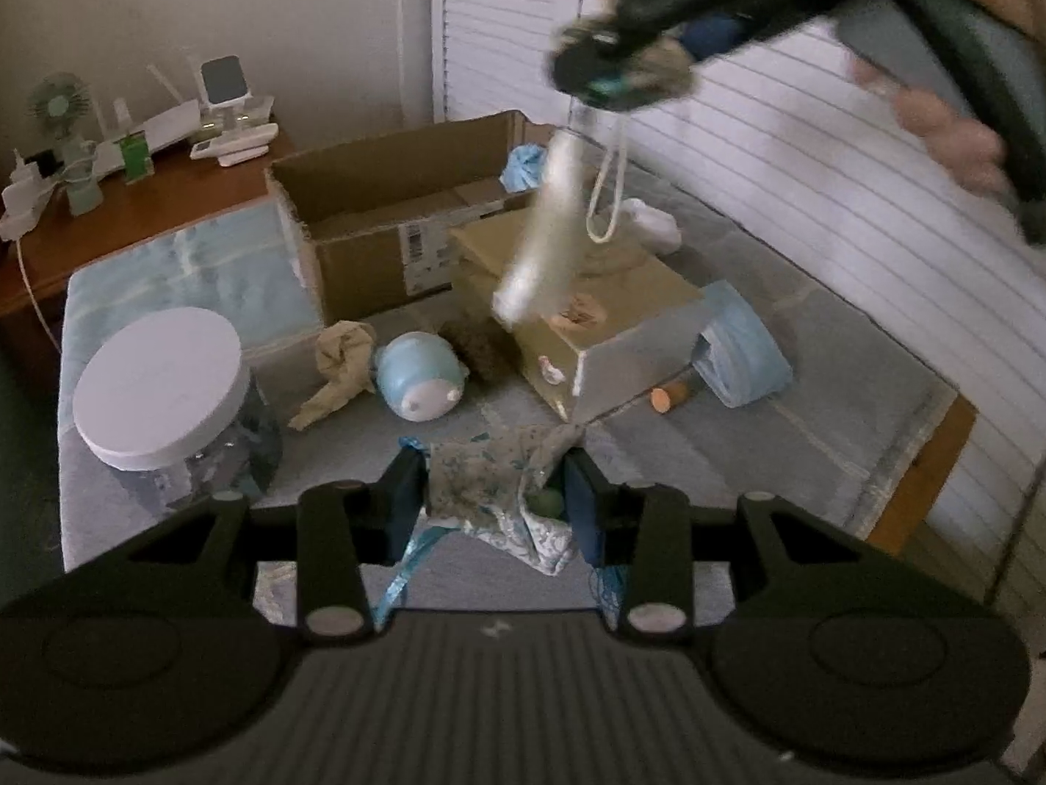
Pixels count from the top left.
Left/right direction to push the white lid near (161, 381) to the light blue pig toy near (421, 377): right.
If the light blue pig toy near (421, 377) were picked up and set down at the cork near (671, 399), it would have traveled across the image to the right.
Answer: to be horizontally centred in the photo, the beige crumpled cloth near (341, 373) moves right.
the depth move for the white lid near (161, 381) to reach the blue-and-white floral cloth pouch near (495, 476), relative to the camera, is closer
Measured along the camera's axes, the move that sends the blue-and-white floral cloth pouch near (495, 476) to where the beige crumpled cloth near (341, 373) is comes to 0.087 metres left, 0.013 metres up and 0.162 metres forward.
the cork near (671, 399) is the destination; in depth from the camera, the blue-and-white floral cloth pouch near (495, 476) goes farther
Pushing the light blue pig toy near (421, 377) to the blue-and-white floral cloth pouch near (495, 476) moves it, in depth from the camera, closer
